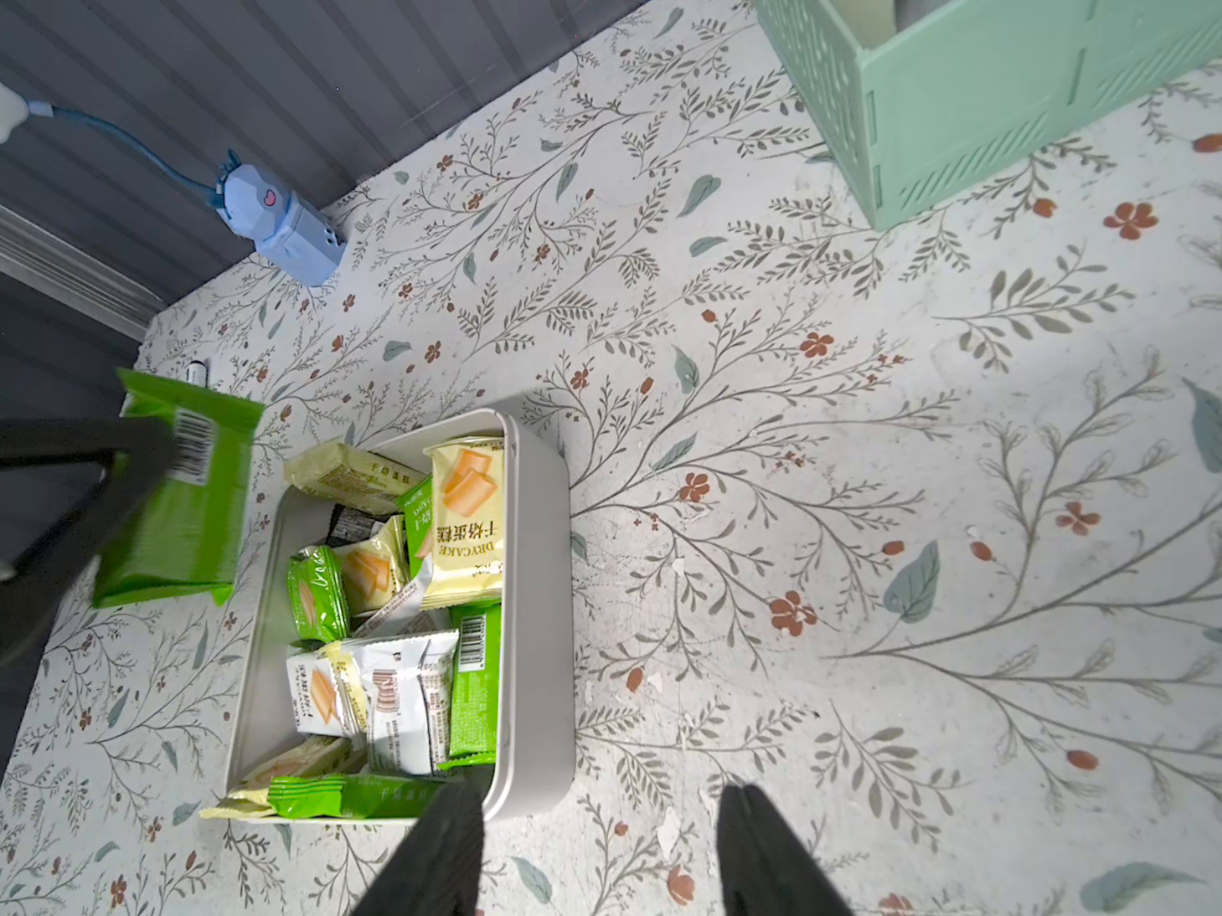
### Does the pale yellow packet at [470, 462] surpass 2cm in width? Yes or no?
Yes

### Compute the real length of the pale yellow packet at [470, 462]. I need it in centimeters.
I'd guess 7.9cm.

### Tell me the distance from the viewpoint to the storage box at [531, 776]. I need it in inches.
I'd say 9.6in.

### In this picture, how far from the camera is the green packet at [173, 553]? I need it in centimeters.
Close to 22.3cm.

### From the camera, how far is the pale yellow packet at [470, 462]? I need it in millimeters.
292mm.

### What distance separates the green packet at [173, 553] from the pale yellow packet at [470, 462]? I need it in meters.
Roughly 0.128m in a straight line.

